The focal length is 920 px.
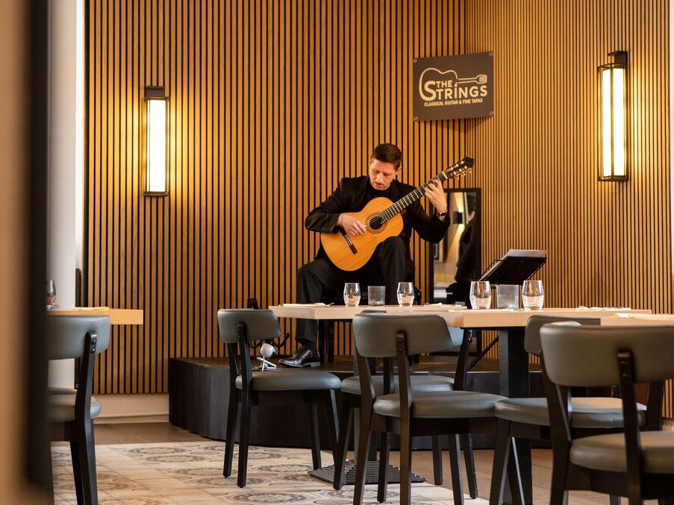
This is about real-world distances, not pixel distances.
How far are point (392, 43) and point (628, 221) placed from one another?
8.59 ft

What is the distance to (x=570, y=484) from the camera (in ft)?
7.13

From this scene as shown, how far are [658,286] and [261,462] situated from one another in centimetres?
255

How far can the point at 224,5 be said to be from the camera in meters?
7.26

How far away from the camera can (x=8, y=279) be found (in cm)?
42

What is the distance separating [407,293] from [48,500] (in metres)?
3.83

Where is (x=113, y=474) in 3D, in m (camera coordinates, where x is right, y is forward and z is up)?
(-1.12, 4.59, -1.11)

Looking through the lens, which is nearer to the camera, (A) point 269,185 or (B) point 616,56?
(B) point 616,56

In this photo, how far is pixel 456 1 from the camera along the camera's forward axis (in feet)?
24.6

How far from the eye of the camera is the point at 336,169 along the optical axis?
734 centimetres

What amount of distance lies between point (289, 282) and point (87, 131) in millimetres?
1922

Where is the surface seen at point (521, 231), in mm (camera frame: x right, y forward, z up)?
(1371, 6842, 155)

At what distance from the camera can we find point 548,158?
21.5ft

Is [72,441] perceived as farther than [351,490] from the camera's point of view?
No

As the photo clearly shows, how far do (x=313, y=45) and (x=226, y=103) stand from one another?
0.84 metres

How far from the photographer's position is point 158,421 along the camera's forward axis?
6920 millimetres

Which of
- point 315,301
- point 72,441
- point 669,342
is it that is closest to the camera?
point 669,342

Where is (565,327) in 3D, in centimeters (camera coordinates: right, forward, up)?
(48, 194, -16)

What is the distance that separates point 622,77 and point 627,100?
0.15 metres

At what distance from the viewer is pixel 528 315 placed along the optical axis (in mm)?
3327

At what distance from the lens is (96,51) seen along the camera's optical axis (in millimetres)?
6989

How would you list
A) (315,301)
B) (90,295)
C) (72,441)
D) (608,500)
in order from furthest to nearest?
(90,295)
(315,301)
(608,500)
(72,441)

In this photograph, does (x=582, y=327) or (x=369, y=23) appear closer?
(x=582, y=327)
